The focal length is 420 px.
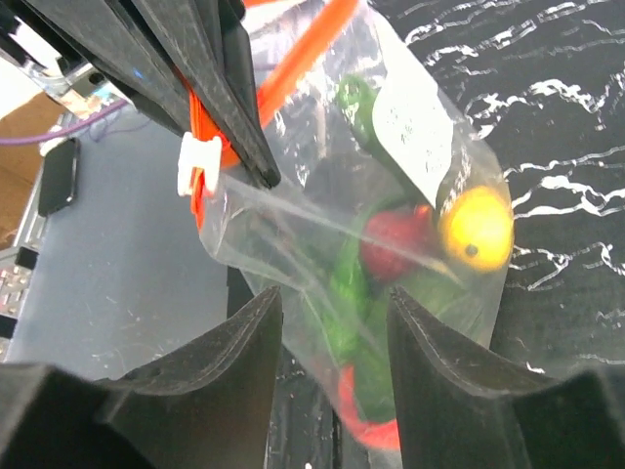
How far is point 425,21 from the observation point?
0.508 m

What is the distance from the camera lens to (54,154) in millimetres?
796

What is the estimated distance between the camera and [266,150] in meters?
0.138

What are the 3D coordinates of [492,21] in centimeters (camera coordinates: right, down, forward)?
(20.1, -23.7, 45.9)

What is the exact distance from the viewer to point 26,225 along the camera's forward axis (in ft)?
2.414

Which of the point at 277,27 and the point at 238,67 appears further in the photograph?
the point at 277,27

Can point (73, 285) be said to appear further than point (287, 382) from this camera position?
Yes

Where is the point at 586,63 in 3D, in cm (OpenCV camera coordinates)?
(25.9, -16.1, 38.3)

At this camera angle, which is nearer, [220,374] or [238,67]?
[220,374]

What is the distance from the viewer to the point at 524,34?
1.412 ft

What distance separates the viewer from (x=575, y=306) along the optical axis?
302 mm

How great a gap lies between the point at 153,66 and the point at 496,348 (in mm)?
301

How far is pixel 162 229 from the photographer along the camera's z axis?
572 millimetres

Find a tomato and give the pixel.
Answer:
(397, 245)

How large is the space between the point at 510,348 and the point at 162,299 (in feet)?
1.267

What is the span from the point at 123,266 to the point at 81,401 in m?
0.581

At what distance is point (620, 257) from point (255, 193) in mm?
297

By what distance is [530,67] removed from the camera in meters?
0.410
